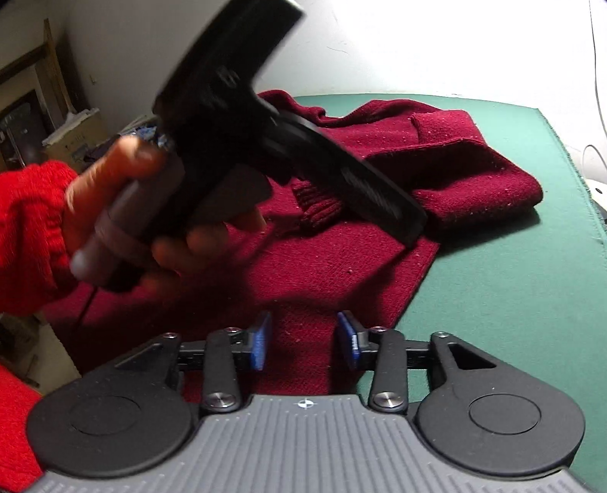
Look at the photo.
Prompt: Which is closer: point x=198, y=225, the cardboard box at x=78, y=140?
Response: point x=198, y=225

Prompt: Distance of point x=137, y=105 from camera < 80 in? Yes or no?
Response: yes

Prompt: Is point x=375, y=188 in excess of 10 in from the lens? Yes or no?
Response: no

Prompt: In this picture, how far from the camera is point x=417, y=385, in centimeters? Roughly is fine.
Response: 12

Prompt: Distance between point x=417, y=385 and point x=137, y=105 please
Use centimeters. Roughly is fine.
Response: 158

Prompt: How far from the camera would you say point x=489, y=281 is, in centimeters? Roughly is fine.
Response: 17

